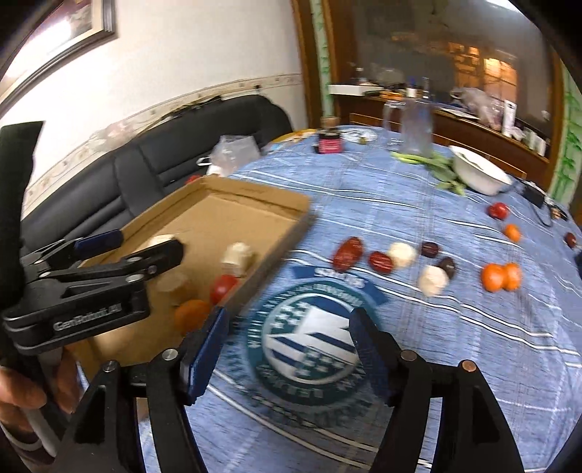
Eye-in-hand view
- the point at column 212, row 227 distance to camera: 11.6 in
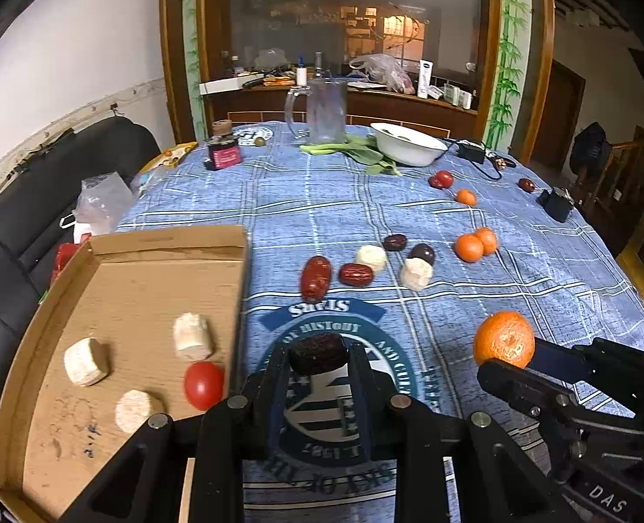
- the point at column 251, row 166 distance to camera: 16.4 in
